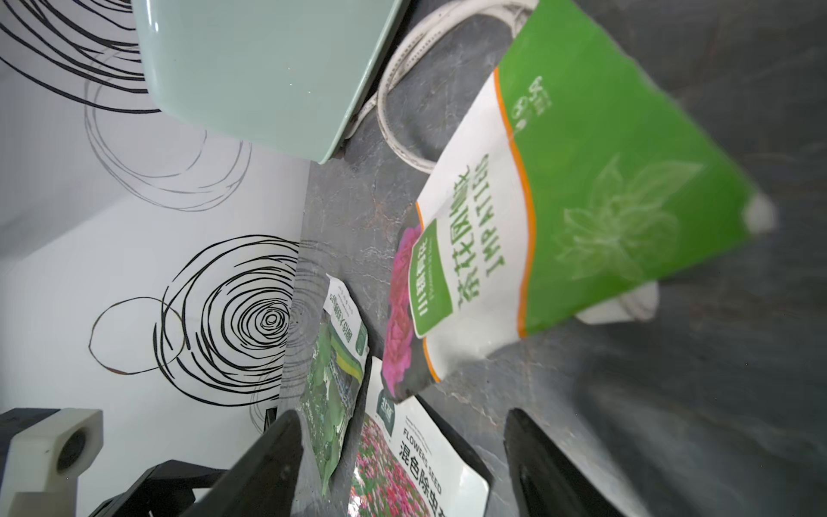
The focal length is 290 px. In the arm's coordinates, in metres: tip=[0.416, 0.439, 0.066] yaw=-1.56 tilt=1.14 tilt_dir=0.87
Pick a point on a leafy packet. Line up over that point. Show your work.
Leafy packet: at (415, 476)
Where the gripper would land: (510, 399)
Offset right in the image ≈ -0.068 m
Offset up in the image ≈ -0.055 m
Image right, in the arm's axes = (cos(yaw), sin(yaw)) = (cos(-1.56), sin(-1.56)) = (0.011, -1.000)
Image up, in the arm's axes = (-sin(yaw), cos(yaw)) = (1.000, 0.011)
Move = offset right * image right + offset up * image up = -0.068 * (0.011, -1.000) + (-0.055) * (1.000, 0.011) = (-0.056, 0.067) m
Goal = tip + move = (0.416, 0.439) + (-0.056, 0.067) = (0.360, 0.506) m
Length of the move = sqrt((-0.056)^2 + 0.067^2) = 0.087 m
Lined up to begin with (within 0.02 m)? 0.087 >= 0.02, so no
